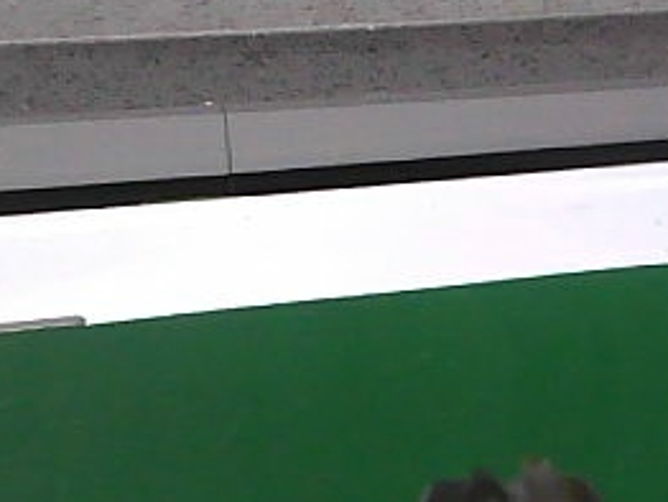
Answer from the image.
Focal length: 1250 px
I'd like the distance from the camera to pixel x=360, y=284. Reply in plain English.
60.1cm.

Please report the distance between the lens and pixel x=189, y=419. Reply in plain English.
44.0cm from the camera.

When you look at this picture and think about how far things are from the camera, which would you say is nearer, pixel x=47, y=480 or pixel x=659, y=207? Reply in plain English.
Pixel x=47, y=480 is in front.

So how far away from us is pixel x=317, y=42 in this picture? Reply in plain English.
It's roughly 61.0cm from the lens.

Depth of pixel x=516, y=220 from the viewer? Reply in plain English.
It's roughly 63.7cm from the lens.

